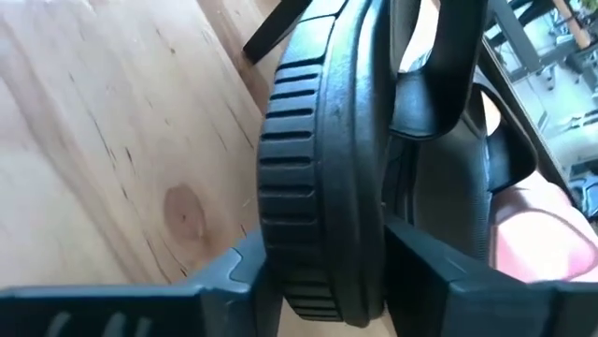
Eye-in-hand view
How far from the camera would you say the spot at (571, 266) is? Depth: 25 centimeters.
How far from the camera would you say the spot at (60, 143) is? Depth: 11 centimeters.
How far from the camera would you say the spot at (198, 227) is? Depth: 13 centimeters.
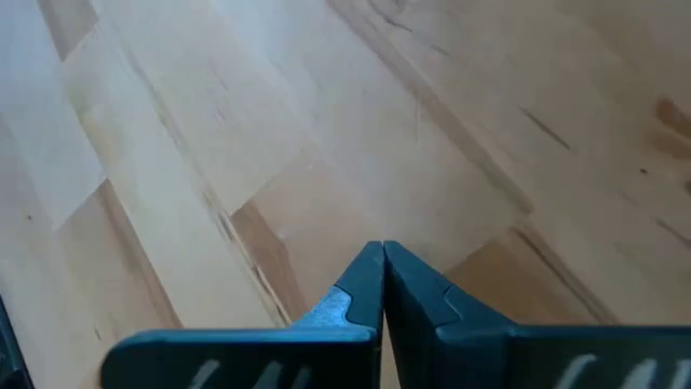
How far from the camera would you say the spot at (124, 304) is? Depth: 15 centimeters.
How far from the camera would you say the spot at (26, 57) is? Depth: 19 centimeters.
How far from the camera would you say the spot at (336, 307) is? Depth: 6 centimeters.
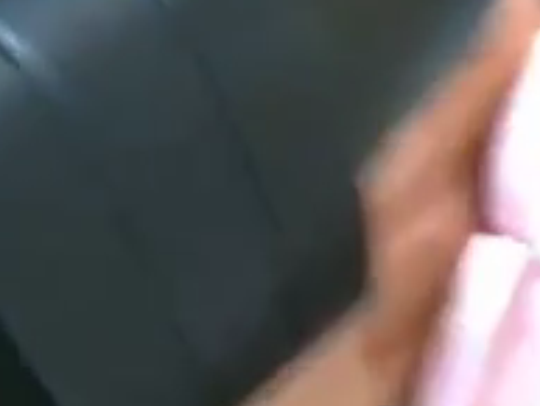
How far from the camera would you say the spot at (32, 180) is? Depth: 15 centimeters.
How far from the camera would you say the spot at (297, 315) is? Depth: 21 centimeters.
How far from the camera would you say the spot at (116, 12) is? Depth: 16 centimeters.
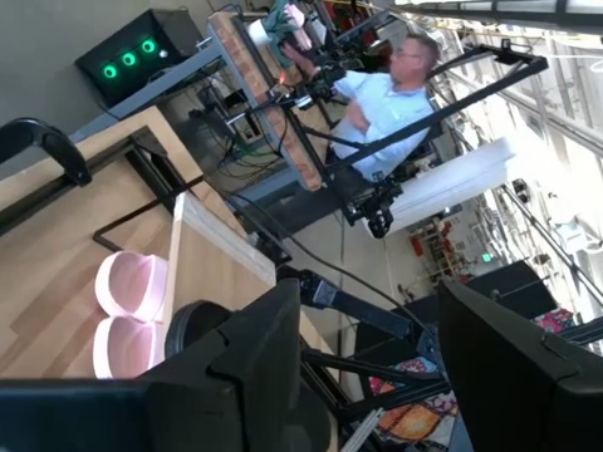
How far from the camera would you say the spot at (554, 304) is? Depth: 288 centimeters.
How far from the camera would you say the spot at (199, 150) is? Depth: 252 centimeters.
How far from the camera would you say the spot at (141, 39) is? Depth: 193 centimeters.
